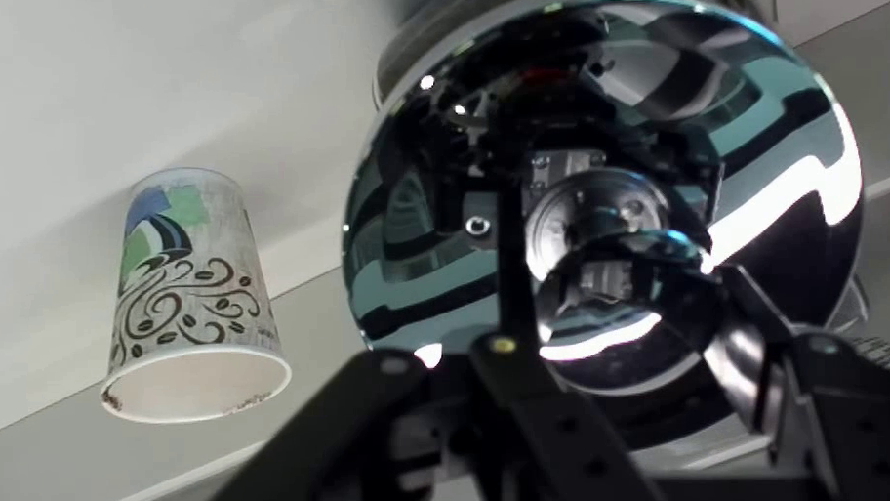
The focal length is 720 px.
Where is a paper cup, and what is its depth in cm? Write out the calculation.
Position in the image: (171, 378)
Edge pixels: (191, 420), (224, 176)
Apparent size = sqrt((224 - 191)**2 + (420 - 176)**2) = 246 px
Physical size ~ 13.1 cm
Distance = focal length * physical size / apparent size = 720 * 13.1 / 246 = 38.3 cm
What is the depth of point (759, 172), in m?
0.182
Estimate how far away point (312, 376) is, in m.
0.490
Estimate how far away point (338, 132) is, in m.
0.388
